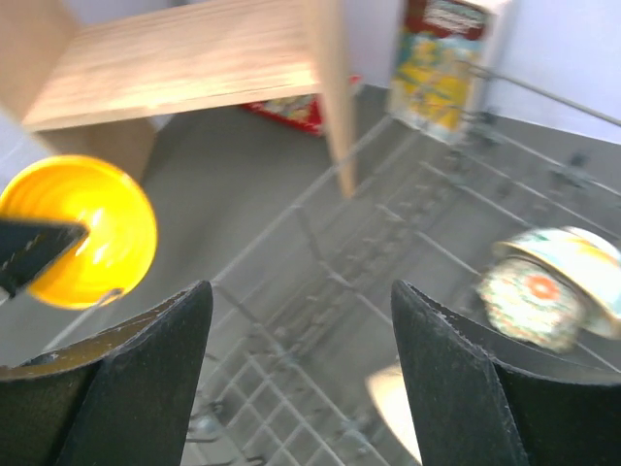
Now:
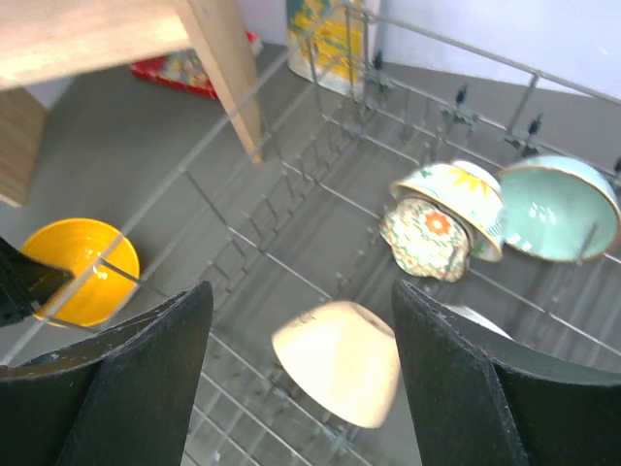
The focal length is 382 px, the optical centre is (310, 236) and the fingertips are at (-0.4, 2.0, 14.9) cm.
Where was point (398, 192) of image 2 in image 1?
[501, 251]
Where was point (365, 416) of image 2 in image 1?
out of view
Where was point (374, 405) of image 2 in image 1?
out of view
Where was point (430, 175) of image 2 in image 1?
[546, 240]
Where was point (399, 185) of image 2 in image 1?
[505, 245]
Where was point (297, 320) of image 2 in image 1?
[393, 369]
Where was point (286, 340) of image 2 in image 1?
[387, 390]
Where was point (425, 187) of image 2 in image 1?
[537, 251]
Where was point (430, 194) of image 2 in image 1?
[542, 258]
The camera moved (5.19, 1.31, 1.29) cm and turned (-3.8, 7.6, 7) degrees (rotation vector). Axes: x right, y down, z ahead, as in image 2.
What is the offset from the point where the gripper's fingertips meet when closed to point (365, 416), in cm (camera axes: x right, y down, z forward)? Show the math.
In image 1: out of view, so can't triangulate
Depth by eye ~ 28.1 cm
Right of the camera = (x - centre x) * depth / focal length = (365 - 310) * 28.1 / 382 = 4.0 cm
Down from the camera = (y - centre y) * depth / focal length = (416 - 236) * 28.1 / 382 = 13.2 cm
From the fingertips = (right, down, depth) - fingertips = (4.0, 13.2, 28.1) - (-0.4, 2.0, 14.9) = (4.4, 11.2, 13.2) cm
If I closed now, would that point be between the fingertips? no
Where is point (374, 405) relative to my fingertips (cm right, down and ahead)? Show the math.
In image 1: out of view, so can't triangulate
Depth by eye ~ 28.3 cm
Right of the camera = (x - centre x) * depth / focal length = (374 - 310) * 28.3 / 382 = 4.7 cm
Down from the camera = (y - centre y) * depth / focal length = (405 - 236) * 28.3 / 382 = 12.5 cm
From the fingertips = (right, down, depth) - fingertips = (4.7, 12.5, 28.3) - (-0.4, 2.0, 14.9) = (5.1, 10.5, 13.4) cm
If I closed now, would that point be between the fingertips? no
